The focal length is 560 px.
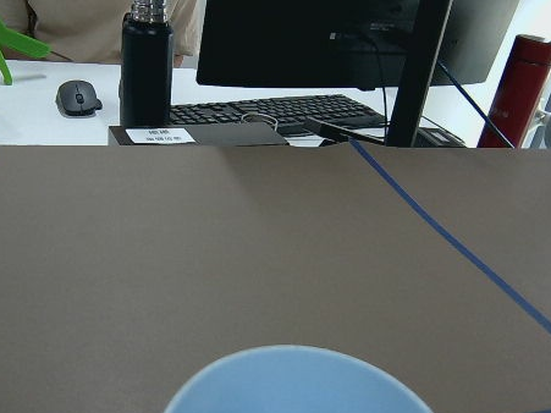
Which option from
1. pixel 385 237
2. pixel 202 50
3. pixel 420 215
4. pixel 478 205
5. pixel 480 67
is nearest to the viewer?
pixel 385 237

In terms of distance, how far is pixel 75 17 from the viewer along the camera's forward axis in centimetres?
118.9

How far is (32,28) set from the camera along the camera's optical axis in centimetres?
122.8

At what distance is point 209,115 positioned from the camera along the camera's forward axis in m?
0.95

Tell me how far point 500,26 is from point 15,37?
818 millimetres

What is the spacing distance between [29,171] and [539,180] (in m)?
0.57

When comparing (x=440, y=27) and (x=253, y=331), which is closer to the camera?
(x=253, y=331)

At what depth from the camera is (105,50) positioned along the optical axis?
1230 millimetres

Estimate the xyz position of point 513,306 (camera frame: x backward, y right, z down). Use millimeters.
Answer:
(-435, 179, 75)

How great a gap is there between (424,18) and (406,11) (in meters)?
0.07

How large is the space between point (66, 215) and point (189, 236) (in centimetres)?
10.2

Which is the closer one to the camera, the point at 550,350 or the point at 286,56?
the point at 550,350

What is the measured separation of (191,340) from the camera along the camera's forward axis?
1.119 feet

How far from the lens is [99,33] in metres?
1.22

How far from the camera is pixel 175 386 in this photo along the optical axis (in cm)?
30.5

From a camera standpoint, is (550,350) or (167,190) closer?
(550,350)

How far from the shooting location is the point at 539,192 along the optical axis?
650 mm

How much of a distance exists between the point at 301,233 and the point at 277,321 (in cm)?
12.5

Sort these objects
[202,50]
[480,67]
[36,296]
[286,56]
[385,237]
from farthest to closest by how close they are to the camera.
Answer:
[480,67]
[286,56]
[202,50]
[385,237]
[36,296]

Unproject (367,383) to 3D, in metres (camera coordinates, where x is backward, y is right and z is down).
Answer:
(-0.188, 0.030, 0.059)

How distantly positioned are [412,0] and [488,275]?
450mm

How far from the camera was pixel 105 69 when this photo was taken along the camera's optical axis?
116.7 centimetres

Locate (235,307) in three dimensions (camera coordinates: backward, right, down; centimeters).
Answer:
(-37.7, -2.7, 6.8)
